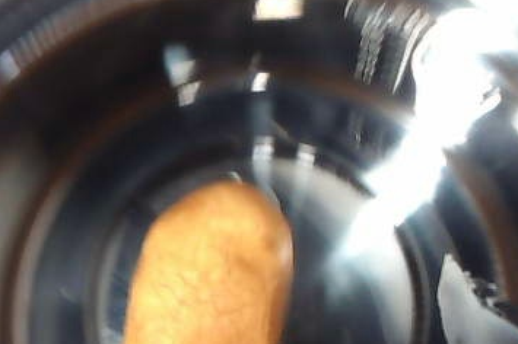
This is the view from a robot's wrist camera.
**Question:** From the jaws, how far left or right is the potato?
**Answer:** 0.3 centimeters left

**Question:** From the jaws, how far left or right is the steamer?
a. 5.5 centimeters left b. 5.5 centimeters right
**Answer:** b

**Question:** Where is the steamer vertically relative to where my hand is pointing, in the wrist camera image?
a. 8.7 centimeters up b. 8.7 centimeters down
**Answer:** b

